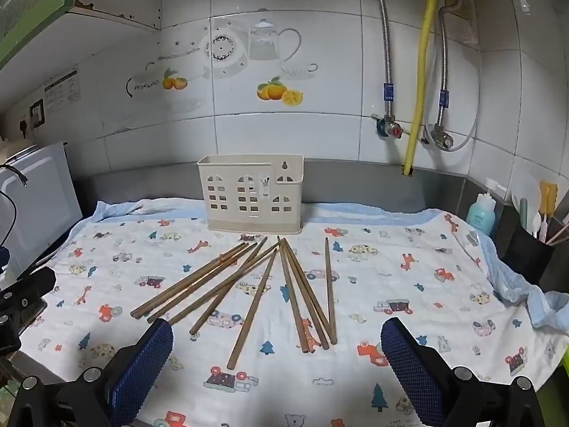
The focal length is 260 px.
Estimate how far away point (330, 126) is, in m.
0.519
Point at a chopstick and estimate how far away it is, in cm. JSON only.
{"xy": [232, 362], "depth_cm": 26.5}
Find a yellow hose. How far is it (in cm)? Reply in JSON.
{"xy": [422, 97], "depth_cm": 41.7}
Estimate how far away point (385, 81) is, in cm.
42.6
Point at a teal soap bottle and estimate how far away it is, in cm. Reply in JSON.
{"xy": [480, 217], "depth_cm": 40.9}
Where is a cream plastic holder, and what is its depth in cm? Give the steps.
Pixel: (250, 193)
Edge pixels: (203, 194), (301, 194)
Size in the image = 301 − 203 = 98 px
Actual size ≈ 18.8 cm
Distance = focal length × actual size ÷ size in the image = 260 × 18.8 ÷ 98 = 49.9 cm
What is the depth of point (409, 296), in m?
0.342
